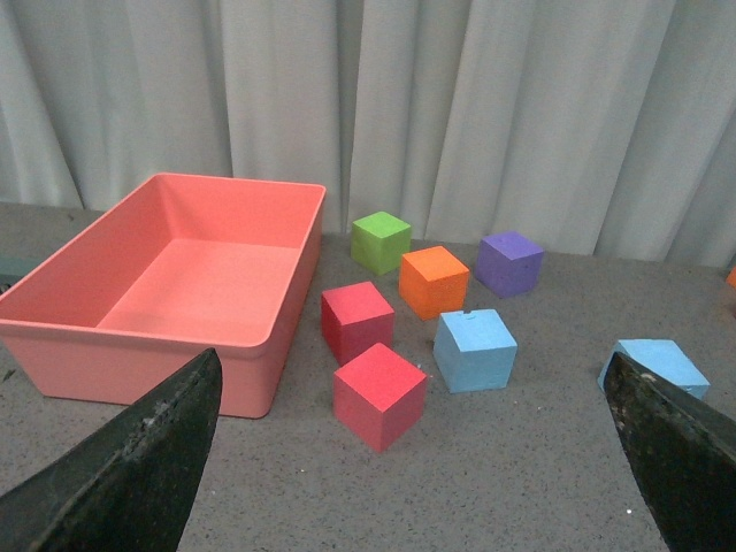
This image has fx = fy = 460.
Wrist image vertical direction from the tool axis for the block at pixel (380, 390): down
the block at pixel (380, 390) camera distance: 38.9 centimetres
